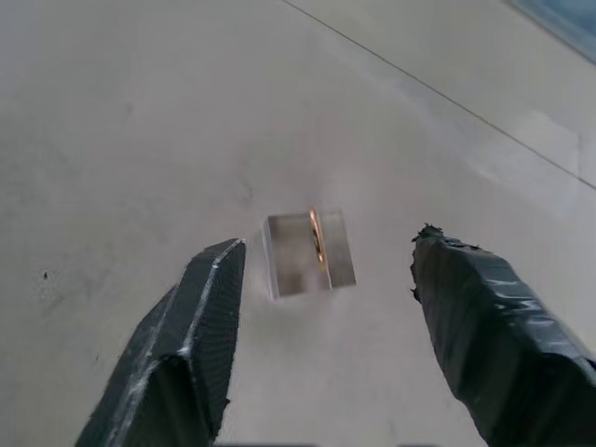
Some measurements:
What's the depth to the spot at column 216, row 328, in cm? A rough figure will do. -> Around 7 cm
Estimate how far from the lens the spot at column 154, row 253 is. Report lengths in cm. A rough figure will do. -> Around 14 cm
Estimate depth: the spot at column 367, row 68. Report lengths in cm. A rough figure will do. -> Around 20 cm
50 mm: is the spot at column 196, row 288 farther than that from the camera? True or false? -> True
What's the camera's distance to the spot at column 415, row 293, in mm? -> Around 142 mm
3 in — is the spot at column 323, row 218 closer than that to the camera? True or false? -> False
